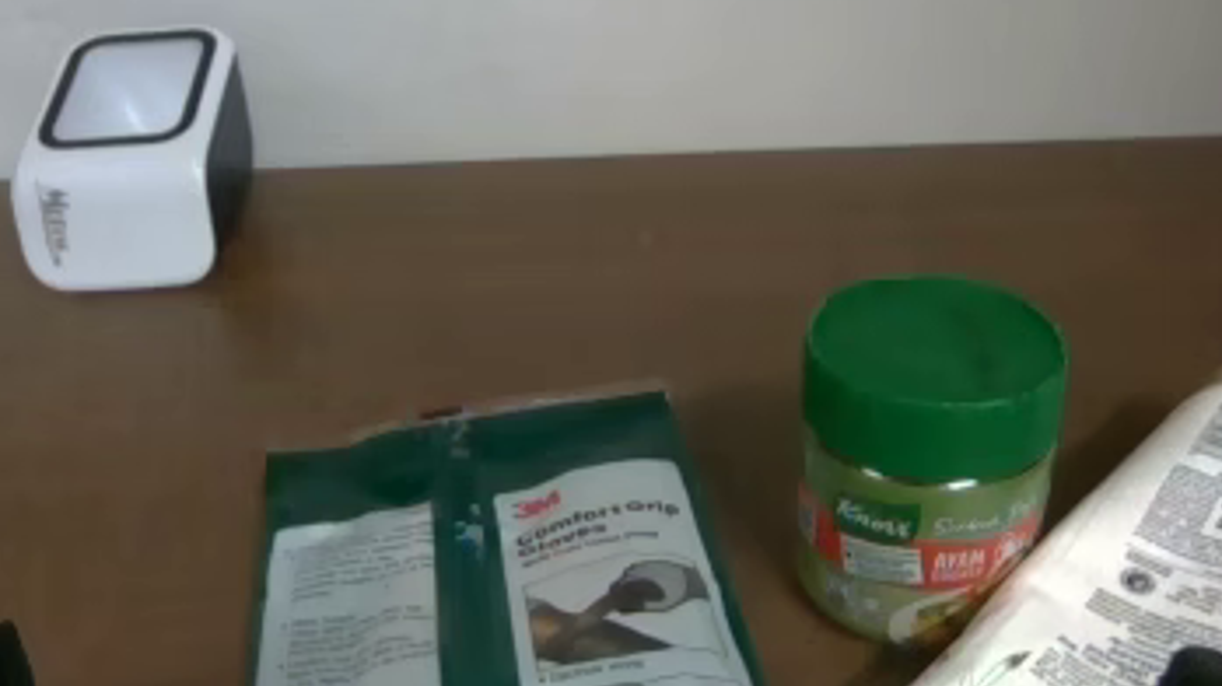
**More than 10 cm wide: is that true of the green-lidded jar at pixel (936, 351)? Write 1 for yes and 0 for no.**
0

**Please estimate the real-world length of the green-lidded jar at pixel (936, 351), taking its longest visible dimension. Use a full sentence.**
Measured along its longest side, the green-lidded jar at pixel (936, 351) is about 9.8 cm.

